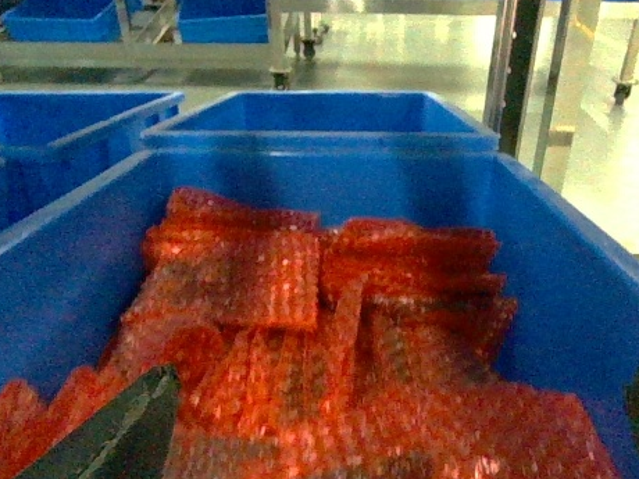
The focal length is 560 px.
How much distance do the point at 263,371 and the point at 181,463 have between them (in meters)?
0.092

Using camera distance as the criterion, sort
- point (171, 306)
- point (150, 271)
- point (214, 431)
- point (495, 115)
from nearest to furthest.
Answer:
1. point (214, 431)
2. point (171, 306)
3. point (150, 271)
4. point (495, 115)

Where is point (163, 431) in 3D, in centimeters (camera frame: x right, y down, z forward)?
(-2.6, 3.2, 9.3)

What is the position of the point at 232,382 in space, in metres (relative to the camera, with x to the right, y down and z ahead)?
(-0.049, 0.081, 0.316)

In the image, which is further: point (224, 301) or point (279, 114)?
point (279, 114)

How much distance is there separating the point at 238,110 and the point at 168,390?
0.869m

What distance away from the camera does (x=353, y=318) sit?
370 millimetres

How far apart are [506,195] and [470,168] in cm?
6.2

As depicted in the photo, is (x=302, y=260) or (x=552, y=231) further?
(x=302, y=260)

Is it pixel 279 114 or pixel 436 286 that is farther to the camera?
pixel 279 114

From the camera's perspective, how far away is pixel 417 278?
1.426 ft

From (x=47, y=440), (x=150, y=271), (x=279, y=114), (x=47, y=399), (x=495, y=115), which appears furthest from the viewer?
(x=279, y=114)

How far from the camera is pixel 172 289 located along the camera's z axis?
425 millimetres

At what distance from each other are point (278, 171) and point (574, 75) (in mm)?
463

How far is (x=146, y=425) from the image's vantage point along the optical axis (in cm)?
8.5

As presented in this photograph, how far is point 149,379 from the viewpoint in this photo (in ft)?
0.302

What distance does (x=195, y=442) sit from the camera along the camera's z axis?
0.880ft

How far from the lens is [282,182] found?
1.786 feet

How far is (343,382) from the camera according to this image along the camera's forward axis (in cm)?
31.0

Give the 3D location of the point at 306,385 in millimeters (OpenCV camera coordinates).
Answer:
(-8, 90, 341)

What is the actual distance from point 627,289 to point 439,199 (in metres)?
0.290

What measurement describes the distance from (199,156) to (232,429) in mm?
311

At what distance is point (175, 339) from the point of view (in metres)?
0.333
